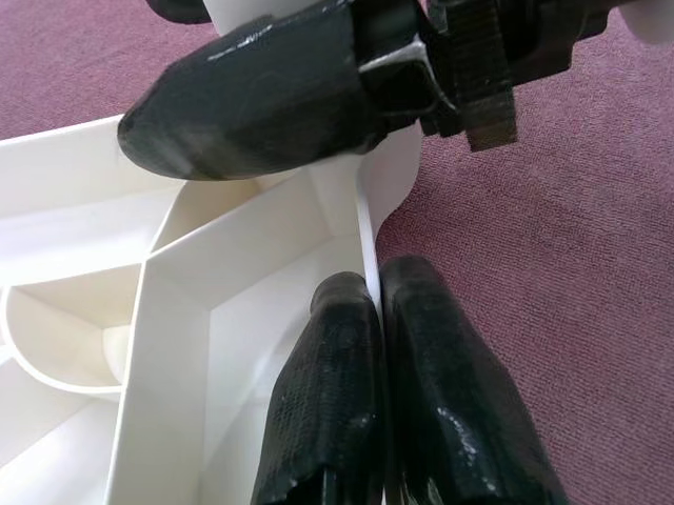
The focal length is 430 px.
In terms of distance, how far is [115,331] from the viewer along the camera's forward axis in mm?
151

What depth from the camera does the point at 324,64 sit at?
65 millimetres

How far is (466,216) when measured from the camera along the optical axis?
0.137 m

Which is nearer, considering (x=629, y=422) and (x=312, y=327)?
(x=312, y=327)

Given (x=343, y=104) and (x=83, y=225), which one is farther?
(x=83, y=225)

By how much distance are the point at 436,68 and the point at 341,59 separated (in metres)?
0.015

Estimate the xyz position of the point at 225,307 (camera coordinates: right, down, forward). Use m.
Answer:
(-0.041, 0.020, 0.149)

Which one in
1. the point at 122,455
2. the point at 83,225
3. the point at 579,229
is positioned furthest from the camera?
the point at 83,225

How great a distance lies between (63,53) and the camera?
223 millimetres

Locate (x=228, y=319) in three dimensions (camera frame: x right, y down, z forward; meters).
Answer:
(-0.040, 0.024, 0.147)

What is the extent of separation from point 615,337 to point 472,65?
0.277ft

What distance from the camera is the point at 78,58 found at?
0.218 metres

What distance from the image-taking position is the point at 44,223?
0.188 metres

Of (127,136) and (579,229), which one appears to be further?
(579,229)

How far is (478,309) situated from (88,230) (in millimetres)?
157

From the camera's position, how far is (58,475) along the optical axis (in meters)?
0.137

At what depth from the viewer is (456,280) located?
5.10 inches

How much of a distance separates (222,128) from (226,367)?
8.9cm

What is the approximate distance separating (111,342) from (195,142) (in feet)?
0.343

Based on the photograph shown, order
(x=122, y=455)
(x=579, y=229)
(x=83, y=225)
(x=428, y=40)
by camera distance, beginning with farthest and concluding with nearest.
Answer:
(x=83, y=225) → (x=579, y=229) → (x=122, y=455) → (x=428, y=40)

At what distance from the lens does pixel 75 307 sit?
151mm

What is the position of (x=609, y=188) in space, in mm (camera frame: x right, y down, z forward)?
(82, -19, 133)

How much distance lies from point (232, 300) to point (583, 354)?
0.354 ft
